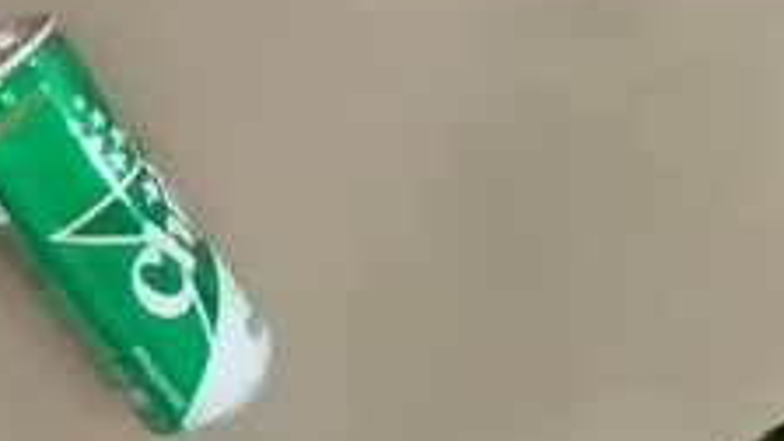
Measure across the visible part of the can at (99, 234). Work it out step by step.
True size: about 4.8 cm
Edge pixels: (35, 280), (166, 186)
Apparent size = sqrt((166 - 35)^2 + (280 - 186)^2) = 161 px
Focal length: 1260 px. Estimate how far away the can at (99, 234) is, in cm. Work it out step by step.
Depth = focal length * true size / apparent size = 1260 * 4.8 / 161 = 37.6 cm
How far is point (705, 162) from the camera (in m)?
0.553
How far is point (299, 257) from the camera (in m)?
0.448
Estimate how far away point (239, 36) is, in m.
0.413
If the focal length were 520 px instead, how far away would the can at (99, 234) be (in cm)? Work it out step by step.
Depth = focal length * true size / apparent size = 520 * 4.8 / 161 = 15.5 cm
